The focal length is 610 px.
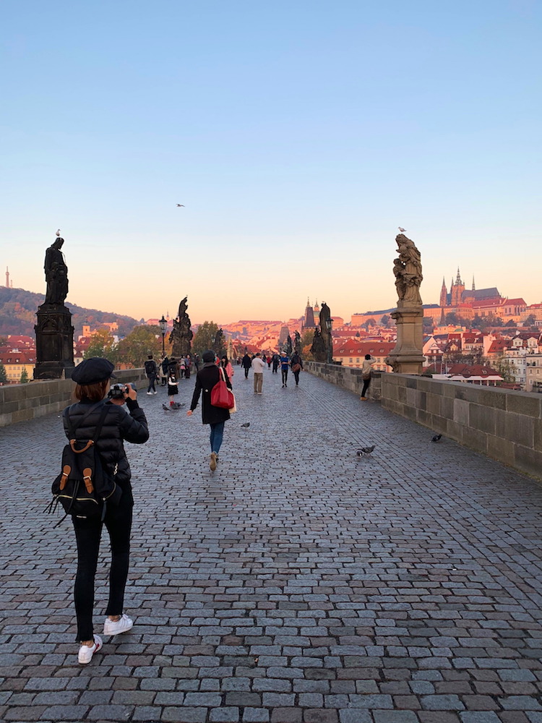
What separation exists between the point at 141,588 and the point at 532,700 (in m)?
2.34

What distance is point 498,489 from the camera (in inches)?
259

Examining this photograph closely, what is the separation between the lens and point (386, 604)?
11.9ft

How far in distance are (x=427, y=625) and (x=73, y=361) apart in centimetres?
1655

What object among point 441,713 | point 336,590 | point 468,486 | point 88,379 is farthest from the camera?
point 468,486

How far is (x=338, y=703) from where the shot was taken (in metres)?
2.63

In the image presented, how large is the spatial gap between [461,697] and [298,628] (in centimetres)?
95

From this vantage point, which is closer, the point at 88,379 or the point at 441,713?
the point at 441,713

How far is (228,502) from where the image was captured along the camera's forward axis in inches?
241

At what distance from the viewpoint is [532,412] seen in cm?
718

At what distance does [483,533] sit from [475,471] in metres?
2.63

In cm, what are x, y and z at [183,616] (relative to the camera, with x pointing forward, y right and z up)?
(349, -50, -146)

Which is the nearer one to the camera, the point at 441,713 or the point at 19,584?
the point at 441,713

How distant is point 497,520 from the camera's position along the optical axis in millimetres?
5355

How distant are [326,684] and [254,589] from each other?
114 cm

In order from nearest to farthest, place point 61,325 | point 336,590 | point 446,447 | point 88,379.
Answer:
point 88,379
point 336,590
point 446,447
point 61,325

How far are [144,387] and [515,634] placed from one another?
2658 cm

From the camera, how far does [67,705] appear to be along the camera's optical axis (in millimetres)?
2625

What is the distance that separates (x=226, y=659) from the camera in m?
3.01

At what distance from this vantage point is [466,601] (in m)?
3.67

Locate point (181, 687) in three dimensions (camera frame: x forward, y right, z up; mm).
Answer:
(2744, -401, -1466)

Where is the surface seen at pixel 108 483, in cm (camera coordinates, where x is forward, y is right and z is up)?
(309, -82, -62)

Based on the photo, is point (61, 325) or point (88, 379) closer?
point (88, 379)
